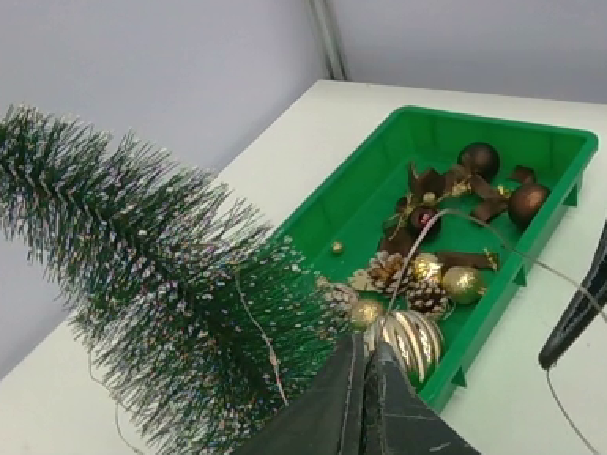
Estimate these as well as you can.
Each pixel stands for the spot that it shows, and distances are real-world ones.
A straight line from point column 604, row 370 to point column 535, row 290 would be 4 in long.
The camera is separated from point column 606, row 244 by 6 in.
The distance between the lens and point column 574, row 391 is 18 in.
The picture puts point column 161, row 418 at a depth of 9 in.
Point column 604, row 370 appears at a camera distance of 19 in.
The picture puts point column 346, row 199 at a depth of 28 in.
